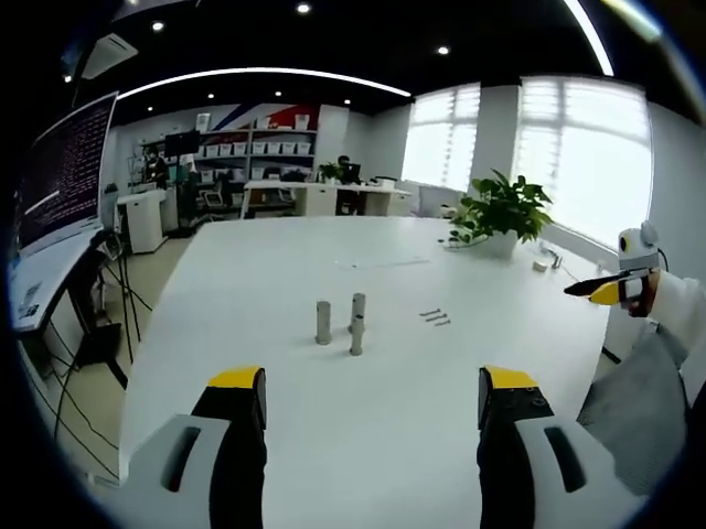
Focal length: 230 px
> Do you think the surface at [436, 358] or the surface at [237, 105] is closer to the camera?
The surface at [436, 358].
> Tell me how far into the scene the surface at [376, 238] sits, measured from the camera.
Approximately 88 centimetres.
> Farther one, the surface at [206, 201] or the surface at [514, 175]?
The surface at [206, 201].
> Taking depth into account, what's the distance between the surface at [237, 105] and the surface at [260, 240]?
Approximately 592 centimetres.
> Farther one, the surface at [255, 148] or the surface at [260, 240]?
The surface at [255, 148].
